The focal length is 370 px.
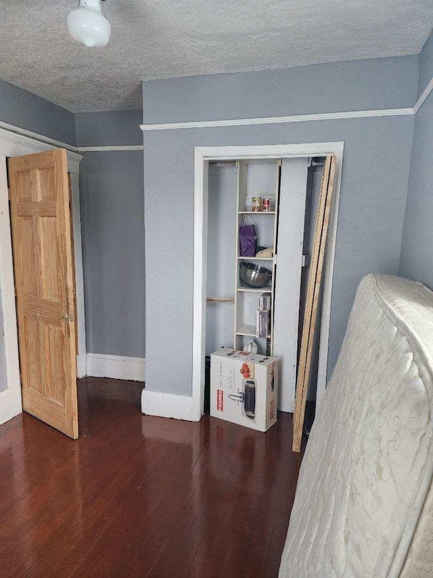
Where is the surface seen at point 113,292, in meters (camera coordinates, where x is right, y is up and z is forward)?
(-1.09, -0.04, 3.88)

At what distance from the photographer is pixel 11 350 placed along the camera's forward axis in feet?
10.1

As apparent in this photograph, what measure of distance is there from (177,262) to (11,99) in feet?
6.08

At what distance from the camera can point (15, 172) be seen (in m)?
2.90

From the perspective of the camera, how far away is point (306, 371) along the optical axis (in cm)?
262

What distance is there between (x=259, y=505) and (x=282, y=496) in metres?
0.16

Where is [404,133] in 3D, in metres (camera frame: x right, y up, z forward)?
(1.23, 1.02, 2.41)

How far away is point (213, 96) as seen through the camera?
2701mm

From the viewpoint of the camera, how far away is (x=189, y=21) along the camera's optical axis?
1.97 metres

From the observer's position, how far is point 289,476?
2.40 m

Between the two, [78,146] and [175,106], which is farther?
[78,146]

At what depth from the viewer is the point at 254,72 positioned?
2604mm

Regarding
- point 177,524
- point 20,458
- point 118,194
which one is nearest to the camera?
point 177,524

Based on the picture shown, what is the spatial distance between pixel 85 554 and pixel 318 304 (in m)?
2.10

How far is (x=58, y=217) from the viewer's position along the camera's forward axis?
262 centimetres

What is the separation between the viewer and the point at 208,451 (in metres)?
2.66

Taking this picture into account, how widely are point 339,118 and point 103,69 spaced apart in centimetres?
170

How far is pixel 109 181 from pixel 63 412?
2.22 metres

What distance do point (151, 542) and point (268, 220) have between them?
2590 mm

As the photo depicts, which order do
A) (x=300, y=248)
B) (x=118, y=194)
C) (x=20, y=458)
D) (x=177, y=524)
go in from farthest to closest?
(x=118, y=194) → (x=300, y=248) → (x=20, y=458) → (x=177, y=524)

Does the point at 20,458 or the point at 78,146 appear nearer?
the point at 20,458

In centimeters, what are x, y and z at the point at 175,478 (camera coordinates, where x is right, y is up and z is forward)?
(-26, -122, 237)
